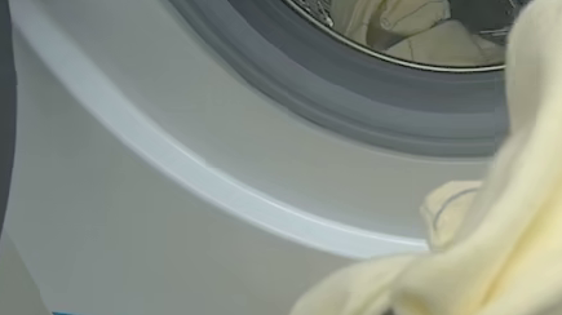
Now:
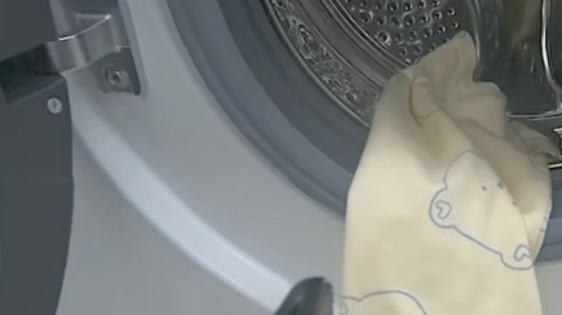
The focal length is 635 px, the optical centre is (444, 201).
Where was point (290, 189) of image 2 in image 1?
[242, 85]
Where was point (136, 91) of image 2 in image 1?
out of view
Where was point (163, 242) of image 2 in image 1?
[115, 143]
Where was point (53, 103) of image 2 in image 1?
out of view
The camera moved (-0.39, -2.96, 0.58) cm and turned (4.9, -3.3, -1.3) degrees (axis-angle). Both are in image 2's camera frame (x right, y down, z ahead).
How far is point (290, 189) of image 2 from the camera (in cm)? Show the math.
In image 1: (242, 85)
Lens distortion: small
With the camera's turn undone = (242, 85) rotated by (-4.9, 3.3, 1.3) degrees = (286, 138)
Shift in y = 138 - 189 = -51 px
Pixels from centre = 138 - 201 = -63 px
Depth = (focal length × move down - pixels from centre × move ahead) / shift = (635 × (-2.96) - (-63) × 0.58) / (-51) = (-1879.6 - (-36.54)) / (-51) = -1843.06 / (-51) = 36.1 cm
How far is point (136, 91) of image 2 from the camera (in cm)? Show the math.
In image 1: out of view, so can't triangulate
Depth by eye ≈ 32.8 cm
